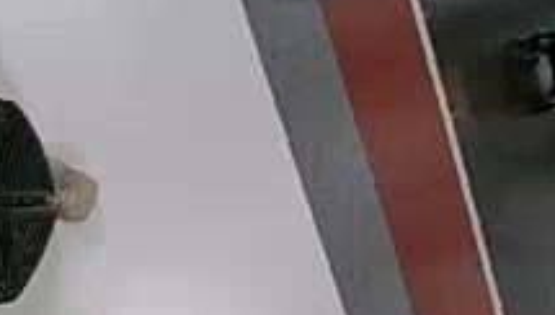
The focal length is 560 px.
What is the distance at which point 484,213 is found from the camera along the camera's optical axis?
304.0 cm

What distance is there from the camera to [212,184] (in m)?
0.310

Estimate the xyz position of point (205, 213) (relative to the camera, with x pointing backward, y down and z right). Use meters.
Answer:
(-0.302, 0.031, -0.040)

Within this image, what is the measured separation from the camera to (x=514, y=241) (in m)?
3.381

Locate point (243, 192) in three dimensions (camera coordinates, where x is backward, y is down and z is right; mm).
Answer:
(-327, 21, -20)

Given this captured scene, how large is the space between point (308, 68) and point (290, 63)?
10.0 centimetres

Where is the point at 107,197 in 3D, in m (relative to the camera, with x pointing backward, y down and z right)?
(-0.256, 0.019, -0.080)

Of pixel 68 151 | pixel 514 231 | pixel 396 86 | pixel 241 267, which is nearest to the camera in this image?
pixel 68 151

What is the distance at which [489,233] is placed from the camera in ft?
9.940

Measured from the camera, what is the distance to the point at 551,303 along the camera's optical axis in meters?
3.741

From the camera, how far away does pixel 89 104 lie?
0.852ft

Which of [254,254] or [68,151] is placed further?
[254,254]

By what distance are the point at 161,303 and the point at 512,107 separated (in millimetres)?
3912

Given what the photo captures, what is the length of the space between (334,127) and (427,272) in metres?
0.814

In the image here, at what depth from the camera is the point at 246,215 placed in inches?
12.82

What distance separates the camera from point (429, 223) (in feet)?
8.074

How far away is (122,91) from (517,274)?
3439mm

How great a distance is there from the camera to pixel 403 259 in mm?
2211

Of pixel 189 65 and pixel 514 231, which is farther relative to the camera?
pixel 514 231

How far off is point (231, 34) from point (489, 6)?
3848 millimetres

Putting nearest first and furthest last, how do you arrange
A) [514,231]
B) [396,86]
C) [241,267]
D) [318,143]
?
[241,267], [318,143], [396,86], [514,231]

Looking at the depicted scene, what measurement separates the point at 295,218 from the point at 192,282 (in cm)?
9.6

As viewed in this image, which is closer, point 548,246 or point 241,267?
point 241,267
